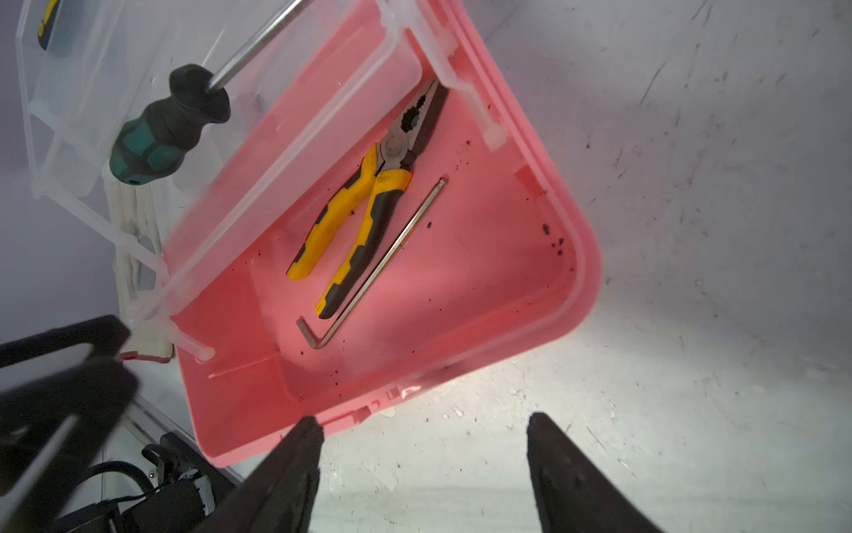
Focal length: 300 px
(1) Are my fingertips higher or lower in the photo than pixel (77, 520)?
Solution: higher
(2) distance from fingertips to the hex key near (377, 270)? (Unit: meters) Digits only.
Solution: 0.133
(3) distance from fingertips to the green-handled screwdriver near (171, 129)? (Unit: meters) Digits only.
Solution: 0.222
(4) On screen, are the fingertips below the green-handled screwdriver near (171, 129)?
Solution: yes
